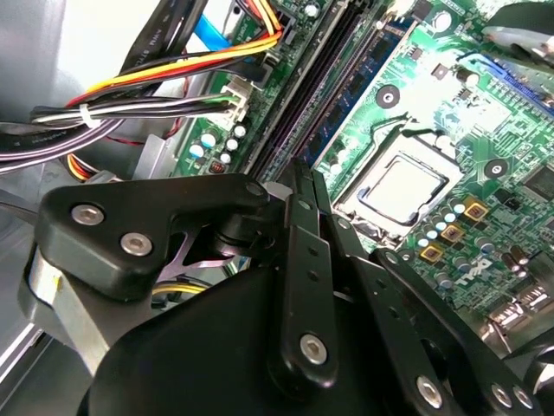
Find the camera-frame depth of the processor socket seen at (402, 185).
approx. 19.3 cm
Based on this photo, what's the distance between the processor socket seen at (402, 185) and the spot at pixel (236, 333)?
approx. 15.2 cm
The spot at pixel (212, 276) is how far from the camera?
approx. 23.0 cm
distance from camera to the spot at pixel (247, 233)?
approx. 11.1 cm
